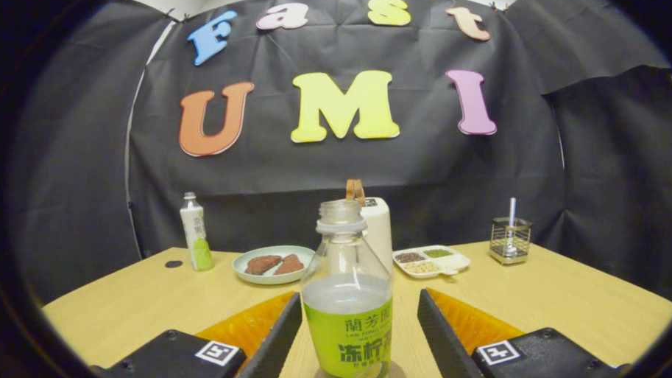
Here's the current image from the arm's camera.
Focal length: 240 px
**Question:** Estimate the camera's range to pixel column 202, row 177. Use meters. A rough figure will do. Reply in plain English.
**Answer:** Around 0.74 m.

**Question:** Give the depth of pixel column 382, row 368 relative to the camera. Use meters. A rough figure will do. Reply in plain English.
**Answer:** I'd say 0.12 m.

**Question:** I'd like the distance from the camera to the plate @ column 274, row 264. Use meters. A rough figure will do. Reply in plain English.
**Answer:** It's roughly 0.55 m from the lens.

